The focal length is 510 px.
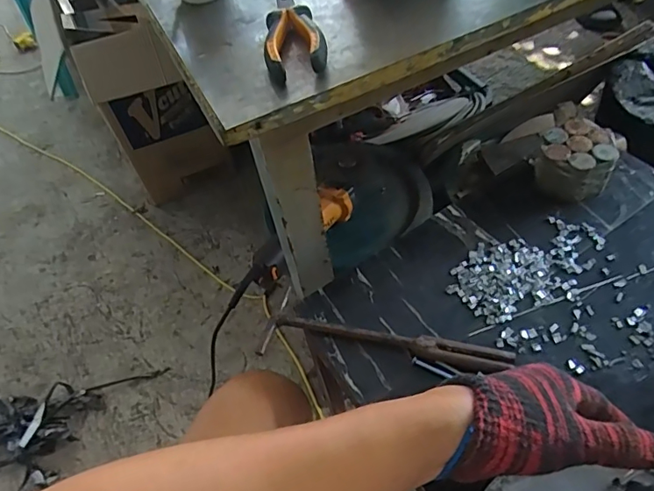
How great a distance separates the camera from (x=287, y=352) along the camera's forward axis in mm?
1122

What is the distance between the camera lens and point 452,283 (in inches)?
19.50

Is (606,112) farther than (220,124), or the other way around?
(606,112)

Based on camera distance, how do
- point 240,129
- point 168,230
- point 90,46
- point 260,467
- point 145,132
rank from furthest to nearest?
1. point 168,230
2. point 145,132
3. point 90,46
4. point 240,129
5. point 260,467

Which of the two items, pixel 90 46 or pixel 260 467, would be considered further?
pixel 90 46

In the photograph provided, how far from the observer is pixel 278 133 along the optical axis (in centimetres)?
48.6

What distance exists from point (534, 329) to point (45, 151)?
1.638 meters

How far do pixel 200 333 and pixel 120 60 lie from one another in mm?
617

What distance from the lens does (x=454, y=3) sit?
19.09 inches

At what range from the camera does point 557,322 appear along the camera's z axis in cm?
45.8

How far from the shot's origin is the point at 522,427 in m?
0.299

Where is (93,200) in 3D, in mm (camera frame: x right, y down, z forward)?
(-682, -132, 1476)

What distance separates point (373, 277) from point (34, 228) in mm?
1265

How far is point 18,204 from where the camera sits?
1.465 meters

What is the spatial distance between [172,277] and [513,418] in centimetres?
109.9

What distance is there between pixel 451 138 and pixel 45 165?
129.1 cm

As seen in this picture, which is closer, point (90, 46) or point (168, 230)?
point (90, 46)

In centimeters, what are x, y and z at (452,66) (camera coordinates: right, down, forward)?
(12.8, -18.3, 51.5)

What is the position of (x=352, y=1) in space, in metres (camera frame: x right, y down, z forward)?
(0.026, -0.245, 0.508)

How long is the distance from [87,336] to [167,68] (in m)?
0.648

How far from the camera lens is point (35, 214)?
144.8 centimetres

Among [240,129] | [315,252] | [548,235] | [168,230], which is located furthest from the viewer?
[168,230]

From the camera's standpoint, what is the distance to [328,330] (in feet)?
1.556
